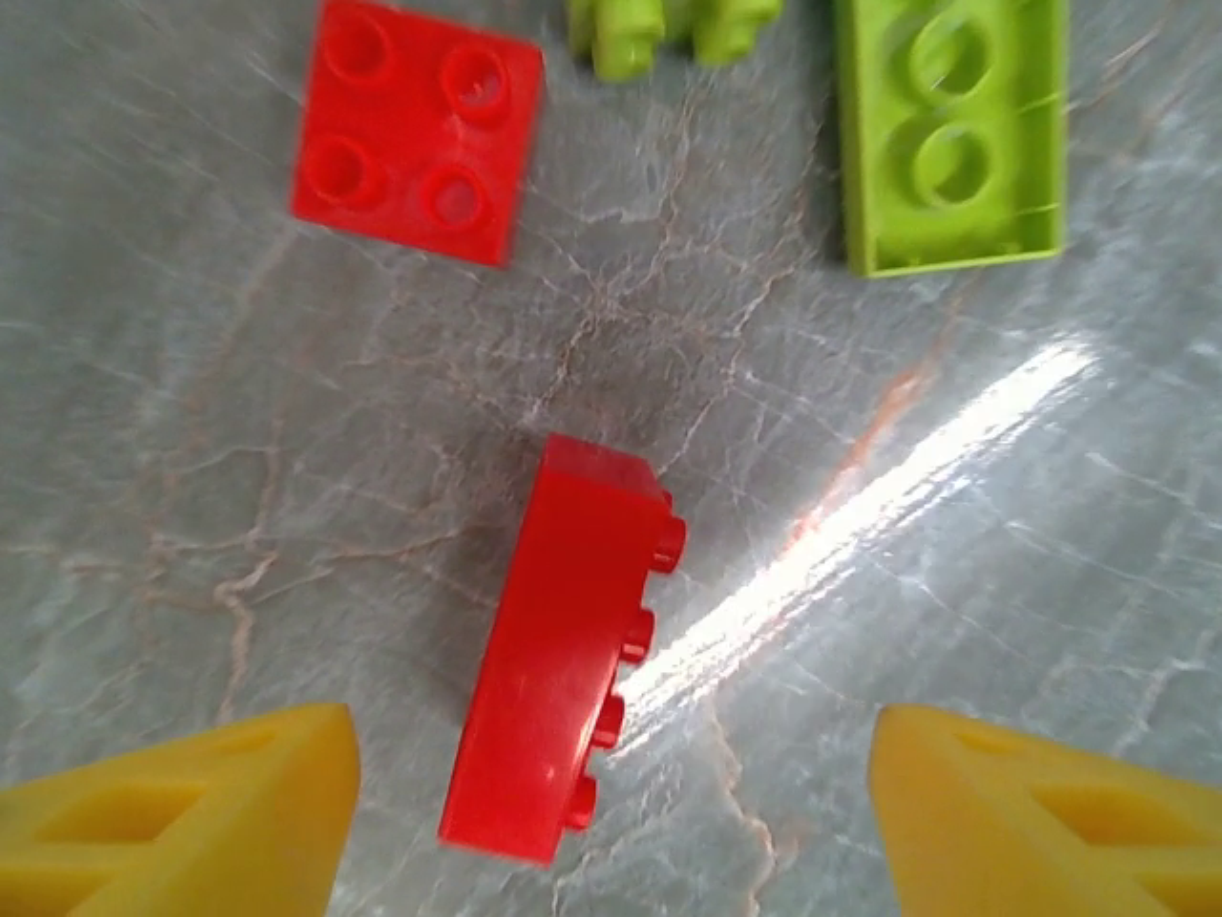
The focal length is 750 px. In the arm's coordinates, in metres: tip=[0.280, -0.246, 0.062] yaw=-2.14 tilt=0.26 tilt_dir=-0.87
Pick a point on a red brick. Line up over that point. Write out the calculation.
Red brick: pixel (558, 650)
Going straight down, the gripper lands at: (601, 663)
Error right in the image ≈ -0.006 m
Error up in the image ≈ 0.002 m
Image right, in the arm's axes = (cos(yaw), sin(yaw)) = (cos(-2.14), sin(-2.14)) = (-0.539, -0.842)
Image up, in the arm's axes = (-sin(yaw), cos(yaw)) = (0.842, -0.539)
Move = error right · image right + error up · image up = -0.006 · (-0.539, -0.842) + 0.002 · (0.842, -0.539) = (0.005, 0.004) m
Goal = tip + move = (0.280, -0.246) + (0.005, 0.004) = (0.285, -0.242) m
Distance to move = √(0.005² + 0.004²) = 0.006 m
Lined up before moving (within 0.02 m)? 0.006 < 0.02, so yes
